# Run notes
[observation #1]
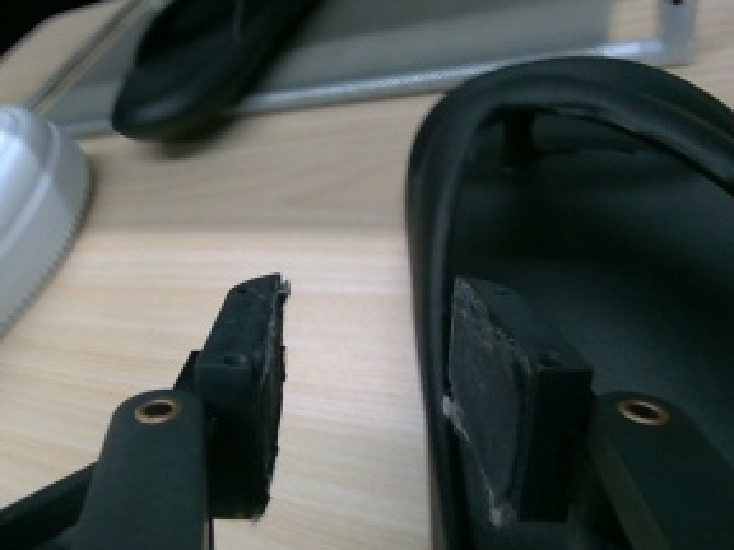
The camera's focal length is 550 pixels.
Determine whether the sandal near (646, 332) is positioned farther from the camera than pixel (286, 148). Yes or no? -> No.
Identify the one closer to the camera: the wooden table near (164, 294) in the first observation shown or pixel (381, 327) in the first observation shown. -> Pixel (381, 327) in the first observation shown.
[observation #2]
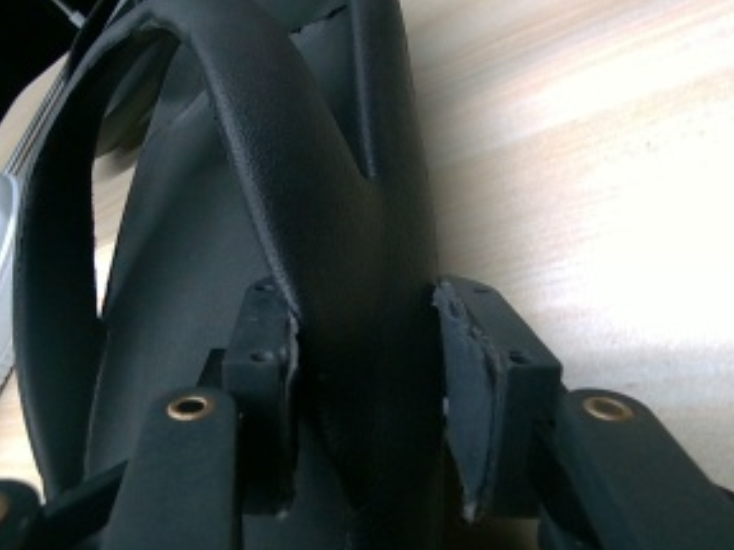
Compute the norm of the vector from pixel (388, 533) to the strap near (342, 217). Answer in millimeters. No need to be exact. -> 51 mm.
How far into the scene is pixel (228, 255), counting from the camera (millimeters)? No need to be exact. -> 168 mm.
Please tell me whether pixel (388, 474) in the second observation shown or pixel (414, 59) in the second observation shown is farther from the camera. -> Pixel (414, 59) in the second observation shown.
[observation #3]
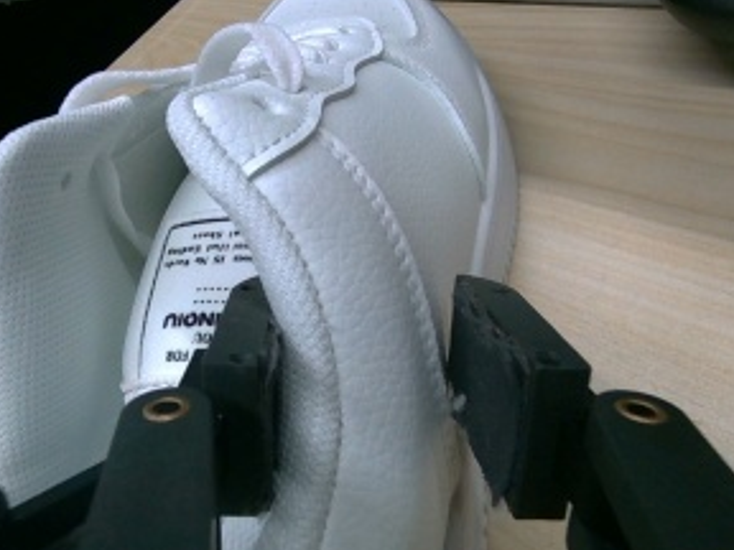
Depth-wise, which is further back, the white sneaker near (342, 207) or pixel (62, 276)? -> Pixel (62, 276).
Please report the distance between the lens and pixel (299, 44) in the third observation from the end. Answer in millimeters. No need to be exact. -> 365 mm.
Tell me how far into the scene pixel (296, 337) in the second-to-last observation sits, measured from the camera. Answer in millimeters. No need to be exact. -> 84 mm.
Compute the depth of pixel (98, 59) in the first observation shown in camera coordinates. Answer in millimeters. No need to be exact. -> 473 mm.
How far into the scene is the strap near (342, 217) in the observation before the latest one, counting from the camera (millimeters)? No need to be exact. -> 93 mm.
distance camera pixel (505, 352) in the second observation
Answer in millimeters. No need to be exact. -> 76 mm.
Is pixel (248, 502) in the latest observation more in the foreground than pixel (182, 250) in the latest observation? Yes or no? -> Yes.
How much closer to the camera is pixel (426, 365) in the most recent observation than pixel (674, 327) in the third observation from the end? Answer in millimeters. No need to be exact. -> 72 mm.
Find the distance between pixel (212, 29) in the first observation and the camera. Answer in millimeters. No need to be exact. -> 350 mm.
